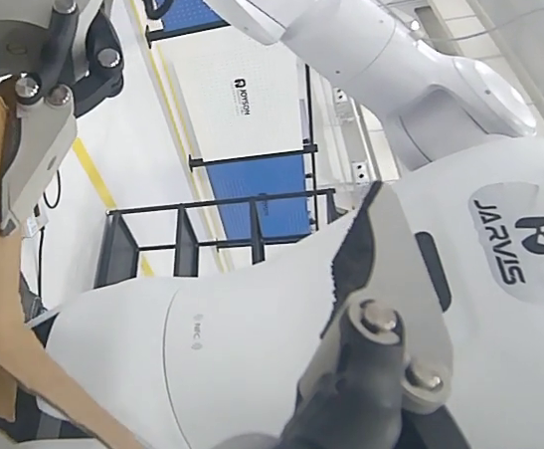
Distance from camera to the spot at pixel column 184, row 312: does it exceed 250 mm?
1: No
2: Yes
2

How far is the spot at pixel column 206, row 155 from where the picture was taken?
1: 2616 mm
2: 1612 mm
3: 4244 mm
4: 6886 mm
3

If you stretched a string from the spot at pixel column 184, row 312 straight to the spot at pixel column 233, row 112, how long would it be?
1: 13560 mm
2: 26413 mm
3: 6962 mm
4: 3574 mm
4

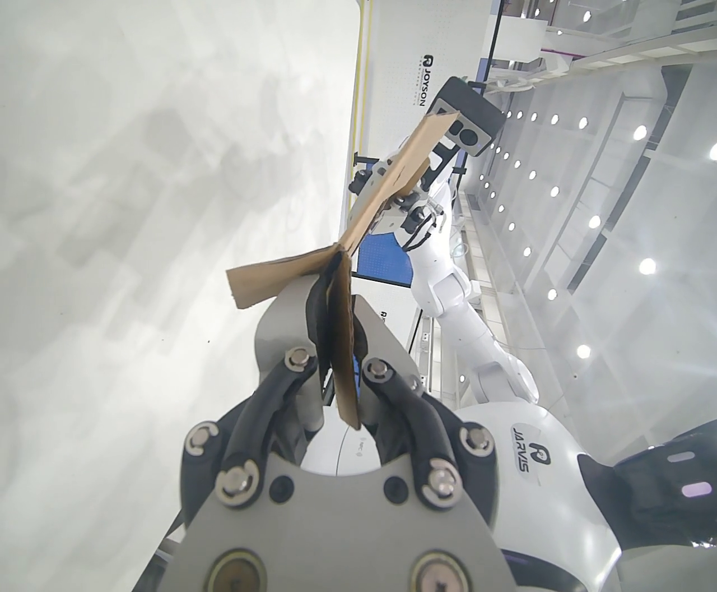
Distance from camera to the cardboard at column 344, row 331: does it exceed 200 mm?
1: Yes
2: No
2

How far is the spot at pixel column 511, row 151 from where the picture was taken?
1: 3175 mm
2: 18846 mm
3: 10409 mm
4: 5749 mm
4

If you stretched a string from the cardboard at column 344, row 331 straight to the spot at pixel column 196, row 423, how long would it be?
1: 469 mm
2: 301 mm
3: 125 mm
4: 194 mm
2

